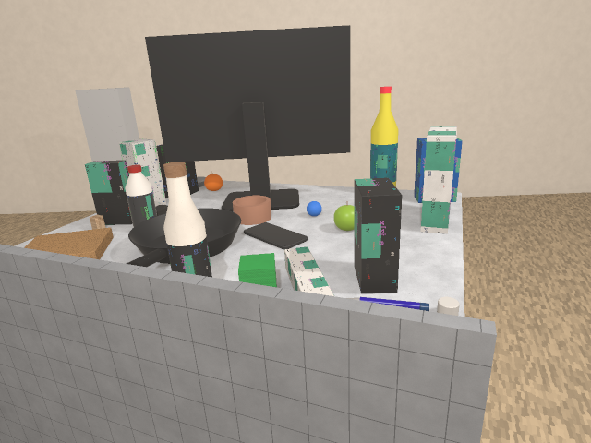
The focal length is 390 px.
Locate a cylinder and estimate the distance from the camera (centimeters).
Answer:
[448, 305], 55.6 centimeters

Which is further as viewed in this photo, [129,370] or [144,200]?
[144,200]

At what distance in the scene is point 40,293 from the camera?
0.555 meters

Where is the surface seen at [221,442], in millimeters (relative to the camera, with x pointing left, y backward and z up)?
(100, -520, -297)

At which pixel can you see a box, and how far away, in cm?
(438, 178), 81.3 cm

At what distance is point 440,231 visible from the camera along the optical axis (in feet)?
2.784

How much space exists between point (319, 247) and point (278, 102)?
0.450 metres

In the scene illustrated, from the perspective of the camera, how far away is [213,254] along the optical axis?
800 mm

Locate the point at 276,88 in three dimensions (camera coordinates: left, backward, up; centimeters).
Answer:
(5.0, -103.1, 35.5)

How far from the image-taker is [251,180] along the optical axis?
3.583 feet

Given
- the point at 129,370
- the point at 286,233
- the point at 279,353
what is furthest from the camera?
the point at 286,233

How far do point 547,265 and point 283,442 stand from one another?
7.941ft

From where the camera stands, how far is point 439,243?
31.70 inches

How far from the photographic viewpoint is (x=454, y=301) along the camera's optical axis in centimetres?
56.6

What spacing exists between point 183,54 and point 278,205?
0.461 m

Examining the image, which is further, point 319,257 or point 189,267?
point 319,257

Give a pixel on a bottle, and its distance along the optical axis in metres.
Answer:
[139, 196], 0.917 metres

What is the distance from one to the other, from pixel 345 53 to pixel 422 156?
0.333m

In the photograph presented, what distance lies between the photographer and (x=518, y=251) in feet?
8.324

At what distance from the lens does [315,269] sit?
641 millimetres
